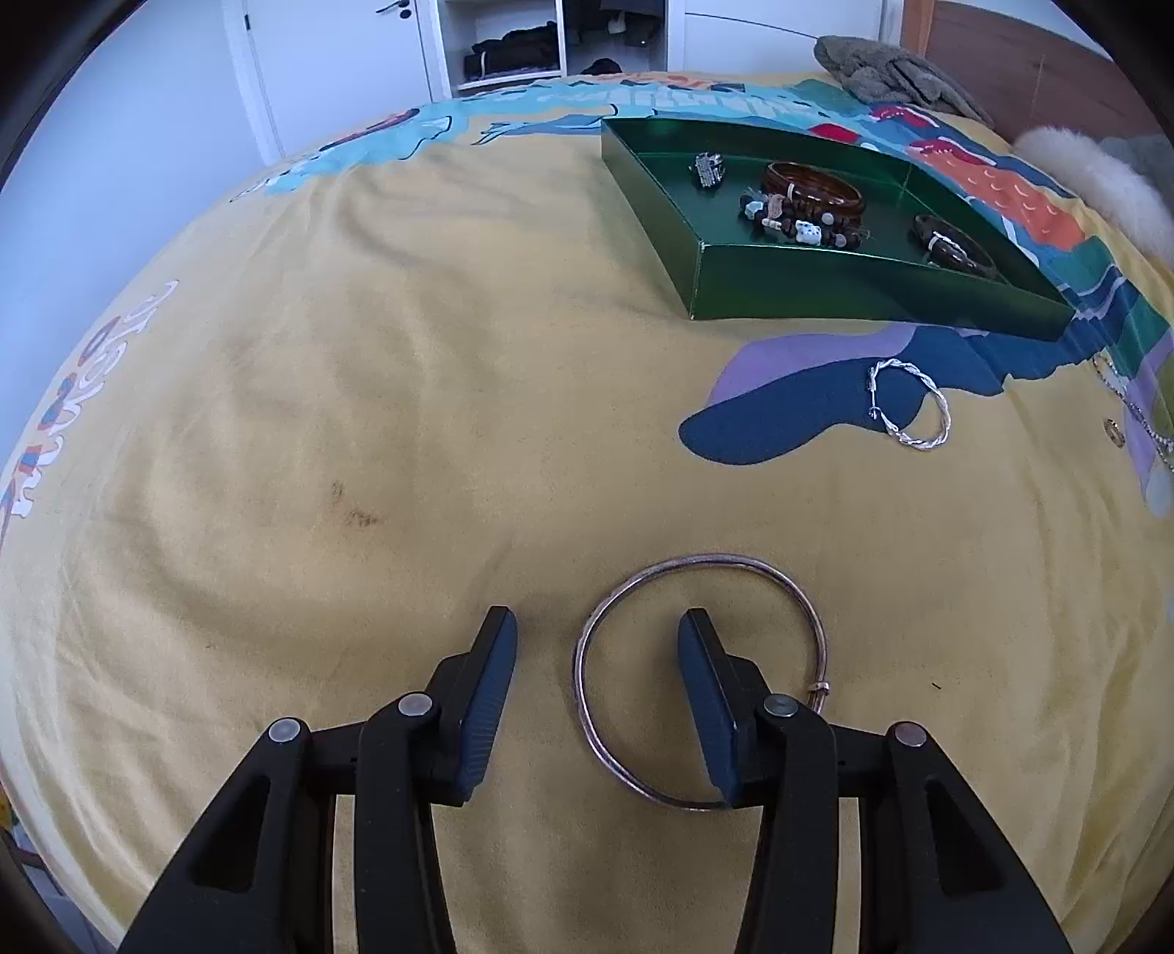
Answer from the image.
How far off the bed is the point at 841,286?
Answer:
It's 0.027 m up.
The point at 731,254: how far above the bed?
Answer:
It's 0.036 m up.
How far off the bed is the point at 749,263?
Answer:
Its height is 0.033 m.
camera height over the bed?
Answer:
It's 0.113 m up.
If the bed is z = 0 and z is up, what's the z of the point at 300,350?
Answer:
It's 0.000 m up.
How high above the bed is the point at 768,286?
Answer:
It's 0.024 m up.
